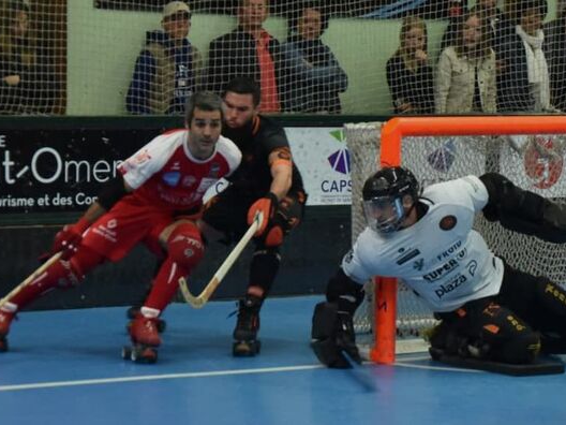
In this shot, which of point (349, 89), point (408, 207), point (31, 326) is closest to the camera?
point (408, 207)

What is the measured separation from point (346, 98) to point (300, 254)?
50.4 inches

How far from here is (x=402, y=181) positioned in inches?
493

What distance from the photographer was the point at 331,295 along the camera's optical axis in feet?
44.3

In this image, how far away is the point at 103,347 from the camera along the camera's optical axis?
47.0 feet

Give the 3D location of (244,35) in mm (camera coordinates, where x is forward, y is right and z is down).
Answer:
(17686, -253, -1174)

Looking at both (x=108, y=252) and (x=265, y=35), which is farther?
(x=265, y=35)

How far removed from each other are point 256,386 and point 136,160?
5.64 ft

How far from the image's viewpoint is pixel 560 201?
615 inches

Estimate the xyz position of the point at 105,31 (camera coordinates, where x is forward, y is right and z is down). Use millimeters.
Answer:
(17147, -1146, -1167)

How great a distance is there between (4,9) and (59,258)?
2.84m

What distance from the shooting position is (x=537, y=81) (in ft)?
63.2

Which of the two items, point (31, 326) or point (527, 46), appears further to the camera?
point (527, 46)

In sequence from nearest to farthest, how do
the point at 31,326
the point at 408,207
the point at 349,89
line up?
the point at 408,207 < the point at 31,326 < the point at 349,89

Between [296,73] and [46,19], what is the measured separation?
2088 mm

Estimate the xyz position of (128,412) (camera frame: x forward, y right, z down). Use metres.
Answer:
(11.32, -0.66, 0.85)

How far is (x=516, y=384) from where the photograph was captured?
493 inches

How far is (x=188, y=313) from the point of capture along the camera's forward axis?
16621 millimetres

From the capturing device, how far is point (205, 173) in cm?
1377

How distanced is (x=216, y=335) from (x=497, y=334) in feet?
8.82

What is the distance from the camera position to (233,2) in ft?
58.2

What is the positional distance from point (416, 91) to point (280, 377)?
6251mm
